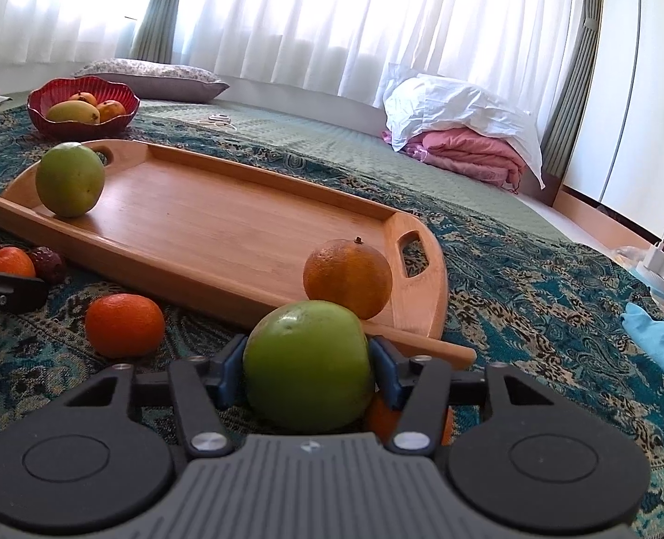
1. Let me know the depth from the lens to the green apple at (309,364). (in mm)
109 mm.
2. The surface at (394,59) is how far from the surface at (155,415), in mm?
1777 mm.
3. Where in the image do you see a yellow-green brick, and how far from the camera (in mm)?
Not in view.
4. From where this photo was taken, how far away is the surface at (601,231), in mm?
1079 mm.
